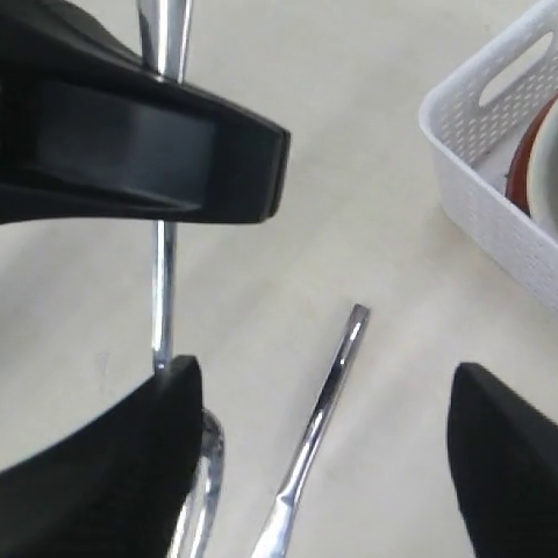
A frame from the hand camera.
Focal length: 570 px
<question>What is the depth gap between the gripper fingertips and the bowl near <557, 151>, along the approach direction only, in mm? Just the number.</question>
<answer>164</answer>
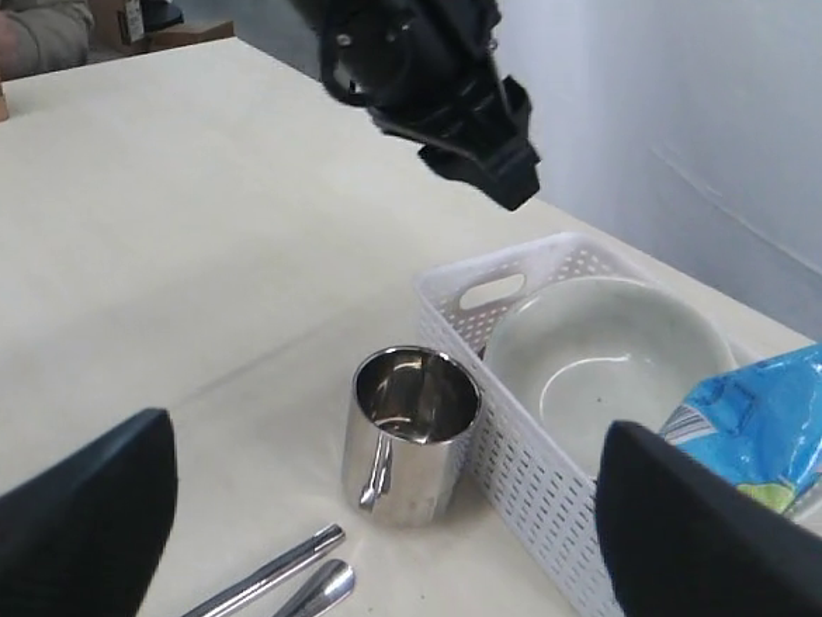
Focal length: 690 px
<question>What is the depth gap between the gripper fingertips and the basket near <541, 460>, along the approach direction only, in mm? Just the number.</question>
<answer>182</answer>
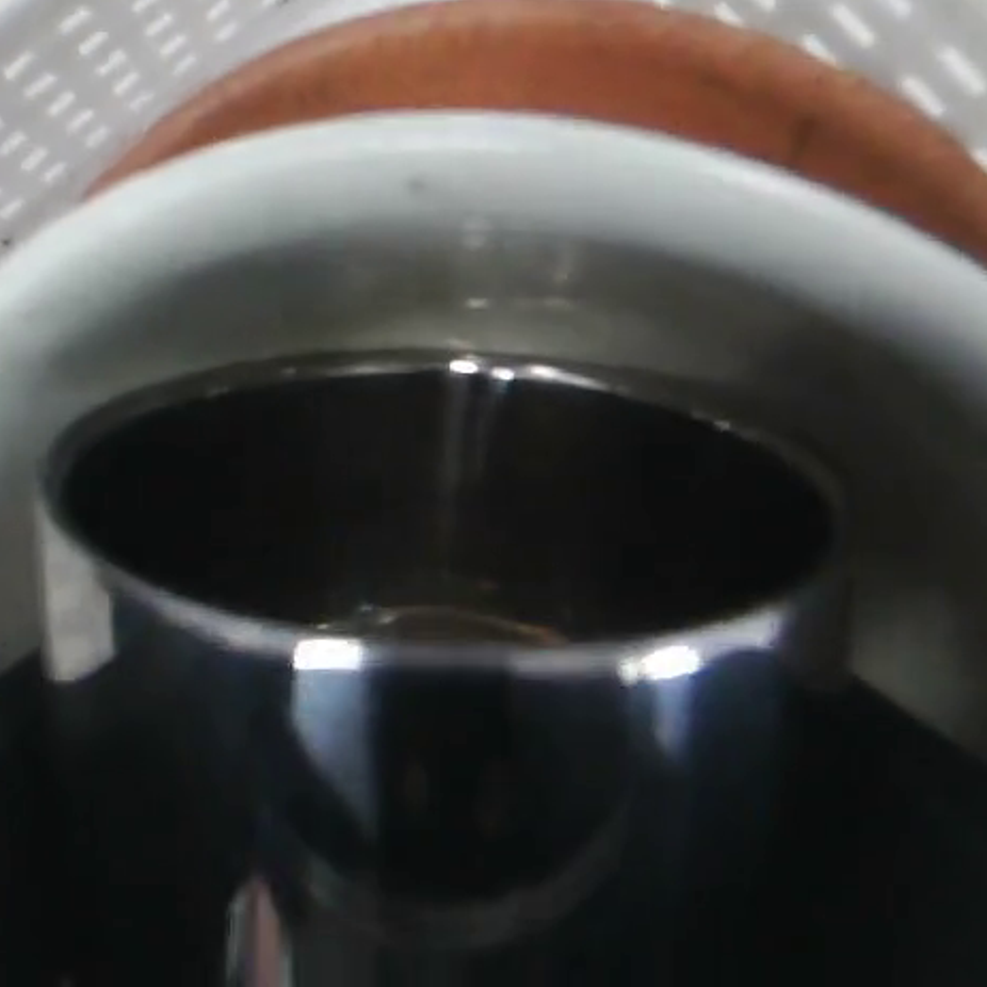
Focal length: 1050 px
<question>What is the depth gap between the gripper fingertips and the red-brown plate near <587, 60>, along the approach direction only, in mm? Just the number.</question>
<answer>22</answer>
